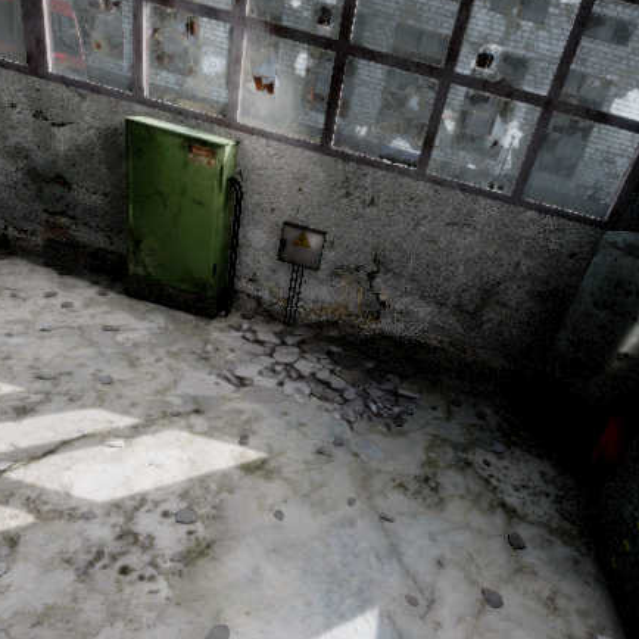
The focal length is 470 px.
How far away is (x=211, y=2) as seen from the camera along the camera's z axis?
27897 millimetres

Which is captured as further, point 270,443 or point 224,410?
point 224,410

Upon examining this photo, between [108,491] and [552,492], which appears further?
[552,492]

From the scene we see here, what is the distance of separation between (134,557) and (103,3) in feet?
180

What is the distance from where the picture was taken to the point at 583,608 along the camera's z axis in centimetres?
376

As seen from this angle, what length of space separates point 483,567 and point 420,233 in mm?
4362

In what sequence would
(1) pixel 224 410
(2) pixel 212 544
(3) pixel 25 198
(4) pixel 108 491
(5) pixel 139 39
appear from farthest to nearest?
(3) pixel 25 198 → (5) pixel 139 39 → (1) pixel 224 410 → (4) pixel 108 491 → (2) pixel 212 544

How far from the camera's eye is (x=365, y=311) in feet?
23.9

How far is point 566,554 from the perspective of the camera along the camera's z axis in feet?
14.0

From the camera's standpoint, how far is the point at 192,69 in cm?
3241

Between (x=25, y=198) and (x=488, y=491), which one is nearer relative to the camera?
(x=488, y=491)

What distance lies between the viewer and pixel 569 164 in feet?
101

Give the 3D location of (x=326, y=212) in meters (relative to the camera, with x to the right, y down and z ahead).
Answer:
(0.13, -1.48, 6.85)

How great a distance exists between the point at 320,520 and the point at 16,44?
13762 millimetres

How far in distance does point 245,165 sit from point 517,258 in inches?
158

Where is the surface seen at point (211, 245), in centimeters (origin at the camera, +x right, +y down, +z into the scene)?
(-147, -101, 693)

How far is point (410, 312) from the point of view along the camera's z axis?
714 centimetres

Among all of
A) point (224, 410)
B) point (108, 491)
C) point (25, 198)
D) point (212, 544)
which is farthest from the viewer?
point (25, 198)

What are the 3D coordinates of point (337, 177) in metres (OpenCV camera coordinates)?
(0.29, -1.91, 6.62)

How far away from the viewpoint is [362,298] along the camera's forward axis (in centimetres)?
723

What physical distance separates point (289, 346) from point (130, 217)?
2832mm

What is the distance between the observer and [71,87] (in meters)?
7.00

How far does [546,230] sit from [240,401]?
15.1ft
